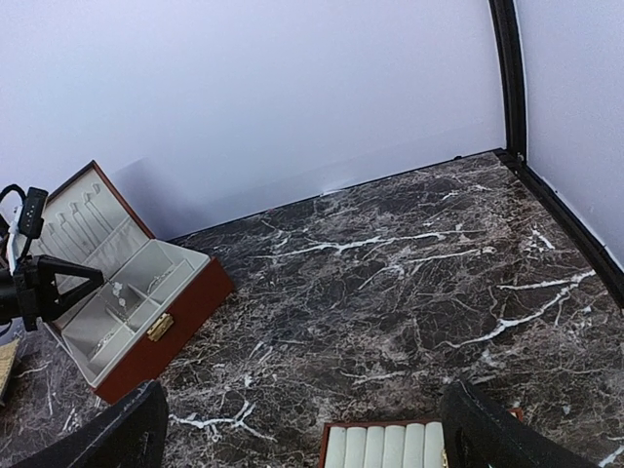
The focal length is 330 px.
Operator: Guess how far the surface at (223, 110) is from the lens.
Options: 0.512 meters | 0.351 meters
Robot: 0.512 meters
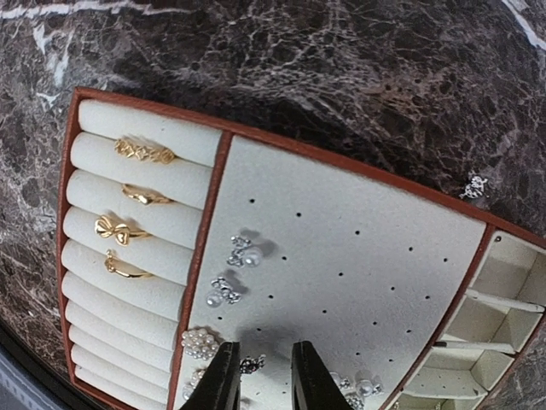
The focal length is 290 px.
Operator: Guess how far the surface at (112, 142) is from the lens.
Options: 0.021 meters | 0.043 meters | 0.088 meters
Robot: 0.088 meters
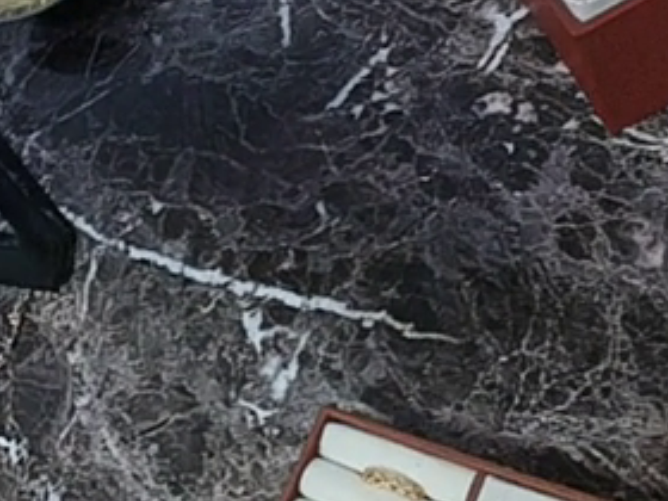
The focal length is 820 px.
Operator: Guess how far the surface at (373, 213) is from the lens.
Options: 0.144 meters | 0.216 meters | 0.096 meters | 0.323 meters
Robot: 0.323 meters
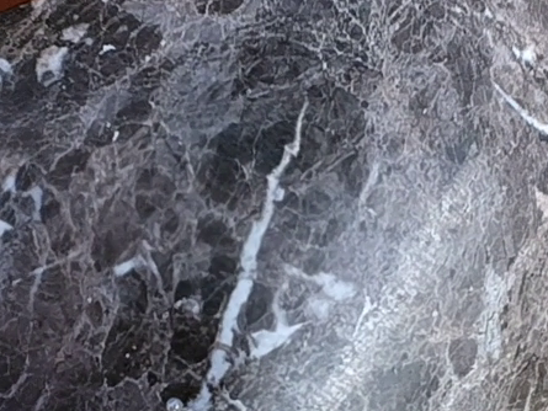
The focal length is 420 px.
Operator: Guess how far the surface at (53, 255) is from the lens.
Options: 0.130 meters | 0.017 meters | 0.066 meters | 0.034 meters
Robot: 0.130 meters
